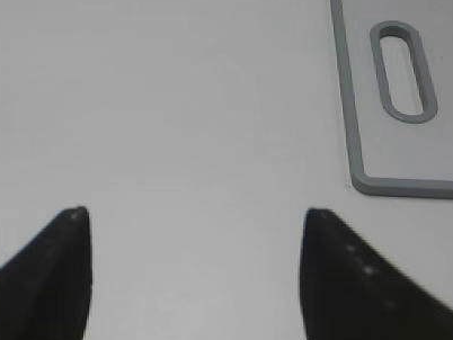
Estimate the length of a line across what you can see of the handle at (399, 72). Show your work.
True size ≈ 4.1 cm
Endpoints: (377, 78), (427, 66)
Size in the image = √((427 − 377)² + (78 − 66)²) = 51 px
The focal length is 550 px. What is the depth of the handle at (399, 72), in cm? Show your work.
Distance = focal length × true size ÷ size in the image = 550 × 4.1 ÷ 51 = 44.2 cm
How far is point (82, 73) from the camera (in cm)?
48.2
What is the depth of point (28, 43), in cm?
51.5
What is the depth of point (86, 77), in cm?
47.9
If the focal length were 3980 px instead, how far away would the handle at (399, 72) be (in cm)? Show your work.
Distance = focal length × true size ÷ size in the image = 3980 × 4.1 ÷ 51 = 320.0 cm
